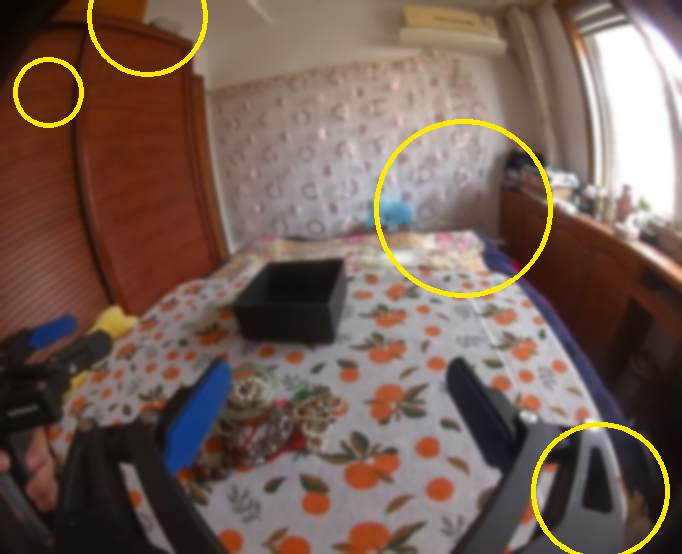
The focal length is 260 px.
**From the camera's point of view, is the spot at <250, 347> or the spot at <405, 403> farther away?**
The spot at <250, 347>

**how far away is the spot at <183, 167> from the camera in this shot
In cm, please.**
106.7 cm

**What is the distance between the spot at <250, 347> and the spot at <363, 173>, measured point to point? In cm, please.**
195.5 cm

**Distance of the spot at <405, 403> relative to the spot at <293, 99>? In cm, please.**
225.6 cm

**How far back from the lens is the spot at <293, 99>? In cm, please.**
171.6 cm

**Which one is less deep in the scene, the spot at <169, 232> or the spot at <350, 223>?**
The spot at <169, 232>

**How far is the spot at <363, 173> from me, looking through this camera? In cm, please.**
197.1 cm

